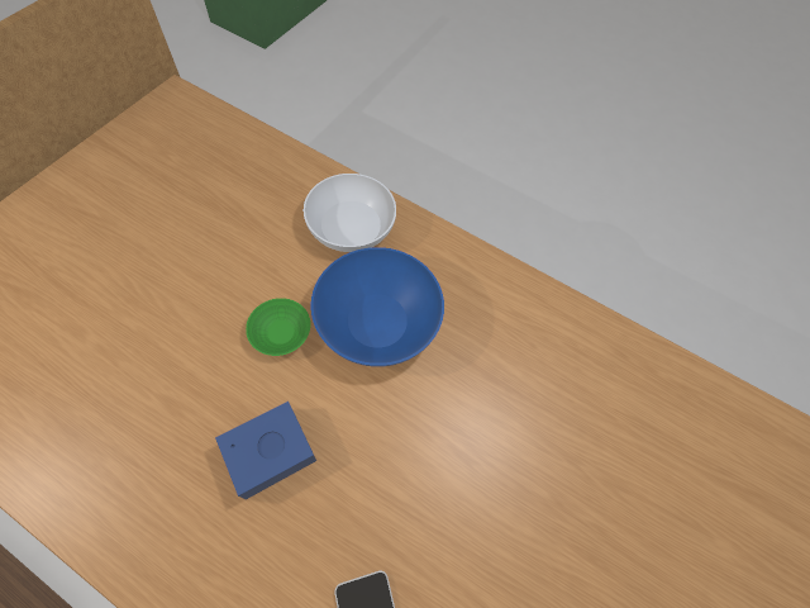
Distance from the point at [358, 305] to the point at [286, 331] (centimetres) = 13.5
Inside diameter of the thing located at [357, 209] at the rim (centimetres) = 16.8
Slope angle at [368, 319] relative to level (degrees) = 0
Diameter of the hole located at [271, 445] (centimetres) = 4.0
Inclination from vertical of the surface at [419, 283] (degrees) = 37
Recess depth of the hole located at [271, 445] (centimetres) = 0.4
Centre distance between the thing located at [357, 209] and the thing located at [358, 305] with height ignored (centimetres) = 21.4
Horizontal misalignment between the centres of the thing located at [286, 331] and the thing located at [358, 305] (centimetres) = 17.1
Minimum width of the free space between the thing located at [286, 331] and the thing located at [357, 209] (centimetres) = 12.0
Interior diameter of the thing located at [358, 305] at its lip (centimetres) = 21.6
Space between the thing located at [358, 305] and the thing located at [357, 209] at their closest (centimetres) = 1.7
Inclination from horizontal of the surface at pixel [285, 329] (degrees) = 1
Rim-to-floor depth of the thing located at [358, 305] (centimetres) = 6.8
